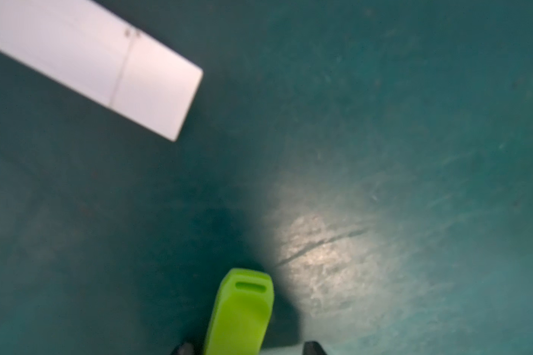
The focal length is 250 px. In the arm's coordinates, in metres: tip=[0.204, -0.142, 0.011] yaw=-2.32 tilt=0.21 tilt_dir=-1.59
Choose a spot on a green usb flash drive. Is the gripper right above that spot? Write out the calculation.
Green usb flash drive: pixel (245, 296)
Going straight down, the gripper lands at: (251, 337)
Error right in the picture ~ -0.003 m
Error up in the picture ~ 0.024 m
Picture right, in the arm's axes = (cos(yaw), sin(yaw)) = (cos(-2.32), sin(-2.32)) = (-0.681, -0.732)
Picture up, in the arm's axes = (-sin(yaw), cos(yaw)) = (0.732, -0.681)
Move = error right * picture right + error up * picture up = -0.003 * (-0.681, -0.732) + 0.024 * (0.732, -0.681) = (0.020, -0.014) m
New position = tip + move = (0.204, -0.142) + (0.020, -0.014) = (0.224, -0.156) m
Distance to move = sqrt(0.020**2 + (-0.014)**2) = 0.024 m
Lined up (within 0.02 m)? 0.024 >= 0.02, so no
